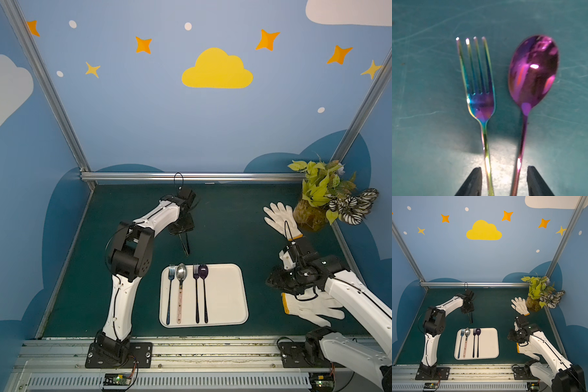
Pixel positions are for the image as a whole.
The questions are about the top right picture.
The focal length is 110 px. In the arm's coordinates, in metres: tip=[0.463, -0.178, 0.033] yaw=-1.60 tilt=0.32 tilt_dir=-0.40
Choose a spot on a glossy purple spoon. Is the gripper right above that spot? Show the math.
Glossy purple spoon: at (533, 73)
Spot straight below the gripper: (503, 150)
Error right in the picture ≈ 0.023 m
Error up in the picture ≈ 0.071 m
Picture right, in the arm's axes = (cos(yaw), sin(yaw)) = (cos(-1.60), sin(-1.60)) = (-0.029, -1.000)
Picture up, in the arm's axes = (-sin(yaw), cos(yaw)) = (1.000, -0.029)
Move = error right · picture right + error up · picture up = 0.023 · (-0.029, -1.000) + 0.071 · (1.000, -0.029) = (0.070, -0.025) m
Target = tip + move = (0.463, -0.178) + (0.070, -0.025) = (0.533, -0.203) m
Length of the move = √(0.070² + (-0.025)²) = 0.074 m
Lined up (within 0.02 m)? 0.074 ≥ 0.02, so no
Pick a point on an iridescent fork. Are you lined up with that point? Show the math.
Iridescent fork: at (479, 95)
Spot straight below the gripper: (503, 150)
Error right in the picture ≈ -0.022 m
Error up in the picture ≈ 0.054 m
Picture right, in the arm's axes = (cos(yaw), sin(yaw)) = (cos(-1.60), sin(-1.60)) = (-0.029, -1.000)
Picture up, in the arm's axes = (-sin(yaw), cos(yaw)) = (1.000, -0.029)
Move = error right · picture right + error up · picture up = -0.022 · (-0.029, -1.000) + 0.054 · (1.000, -0.029) = (0.055, 0.020) m
Target = tip + move = (0.463, -0.178) + (0.055, 0.020) = (0.518, -0.158) m
Length of the move = √(0.055² + 0.020²) = 0.059 m
Lined up (within 0.02 m)? 0.059 ≥ 0.02, so no
